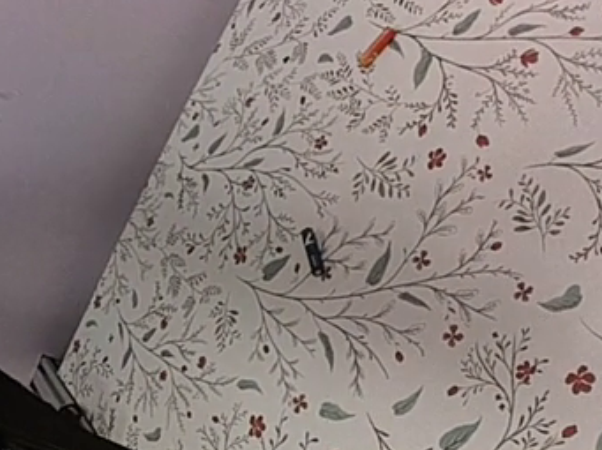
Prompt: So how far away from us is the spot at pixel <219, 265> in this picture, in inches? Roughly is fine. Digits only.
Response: 22

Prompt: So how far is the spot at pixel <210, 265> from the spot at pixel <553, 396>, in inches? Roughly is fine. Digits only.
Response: 14

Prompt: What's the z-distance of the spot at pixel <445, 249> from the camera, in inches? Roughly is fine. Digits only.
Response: 16

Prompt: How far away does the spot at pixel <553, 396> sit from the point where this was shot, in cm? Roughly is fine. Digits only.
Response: 32

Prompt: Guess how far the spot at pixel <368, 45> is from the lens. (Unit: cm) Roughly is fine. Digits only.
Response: 54

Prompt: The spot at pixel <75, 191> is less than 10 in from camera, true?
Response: no

